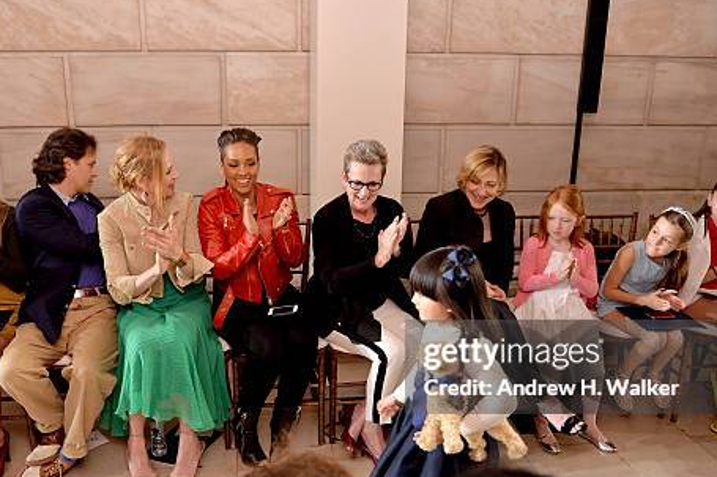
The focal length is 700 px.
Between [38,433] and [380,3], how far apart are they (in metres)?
2.66

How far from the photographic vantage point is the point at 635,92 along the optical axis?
449 cm

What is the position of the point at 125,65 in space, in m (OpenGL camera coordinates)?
(-1.28, 0.95, -3.81)

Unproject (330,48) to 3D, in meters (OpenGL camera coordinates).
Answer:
(-0.15, 0.98, -3.64)

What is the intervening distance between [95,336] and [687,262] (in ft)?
9.17

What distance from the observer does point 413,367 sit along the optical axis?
2723 millimetres

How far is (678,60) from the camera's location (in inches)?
176

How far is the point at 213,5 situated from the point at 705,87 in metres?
3.08

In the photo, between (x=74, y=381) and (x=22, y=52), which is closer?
(x=74, y=381)

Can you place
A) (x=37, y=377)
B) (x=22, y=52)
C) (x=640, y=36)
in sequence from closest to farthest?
(x=37, y=377) → (x=22, y=52) → (x=640, y=36)

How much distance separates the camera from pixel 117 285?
2975 millimetres

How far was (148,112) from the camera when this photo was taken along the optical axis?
12.8ft

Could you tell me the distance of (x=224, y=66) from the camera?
153 inches

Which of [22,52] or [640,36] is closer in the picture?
[22,52]

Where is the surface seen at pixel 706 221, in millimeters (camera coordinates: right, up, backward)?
(1763, 86, -3662)

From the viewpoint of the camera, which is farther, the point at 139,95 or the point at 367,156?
the point at 139,95

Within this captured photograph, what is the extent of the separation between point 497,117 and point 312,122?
3.79ft

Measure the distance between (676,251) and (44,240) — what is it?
2.94 metres

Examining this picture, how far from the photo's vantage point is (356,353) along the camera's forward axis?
10.1ft

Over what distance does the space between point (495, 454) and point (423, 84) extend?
97.3 inches

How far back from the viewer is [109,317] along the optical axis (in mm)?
3106

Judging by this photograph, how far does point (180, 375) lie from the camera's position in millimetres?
2905

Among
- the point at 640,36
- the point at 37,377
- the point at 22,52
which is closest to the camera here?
the point at 37,377
